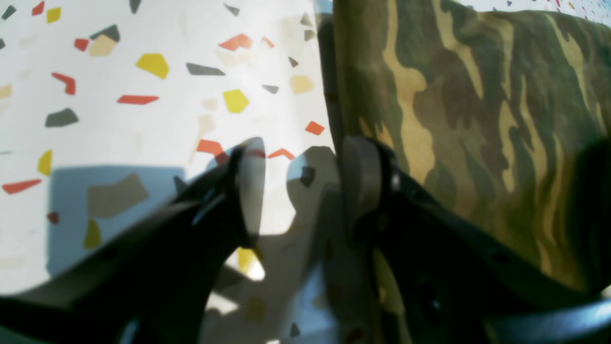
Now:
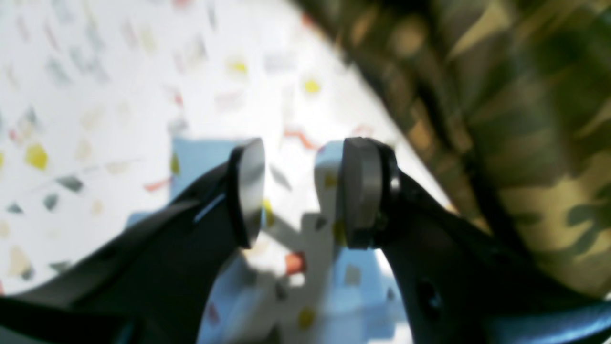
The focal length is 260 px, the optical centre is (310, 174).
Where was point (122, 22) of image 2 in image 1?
out of view
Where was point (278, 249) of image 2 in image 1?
hidden
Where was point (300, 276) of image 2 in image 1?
hidden
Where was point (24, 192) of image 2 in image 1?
out of view
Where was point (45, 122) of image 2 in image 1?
out of view
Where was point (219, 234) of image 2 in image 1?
on the gripper
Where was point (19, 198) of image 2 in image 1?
out of view
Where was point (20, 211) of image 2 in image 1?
out of view
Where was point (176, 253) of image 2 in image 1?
on the gripper
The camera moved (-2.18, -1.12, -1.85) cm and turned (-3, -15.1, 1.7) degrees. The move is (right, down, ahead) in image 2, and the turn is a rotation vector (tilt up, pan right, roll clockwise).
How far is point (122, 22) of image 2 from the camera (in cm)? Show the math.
Match in image 1: out of view, so can't triangulate
Depth ≈ 11.9 cm
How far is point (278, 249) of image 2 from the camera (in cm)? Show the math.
Match in image 1: hidden, so can't triangulate
Depth ≈ 10.9 cm
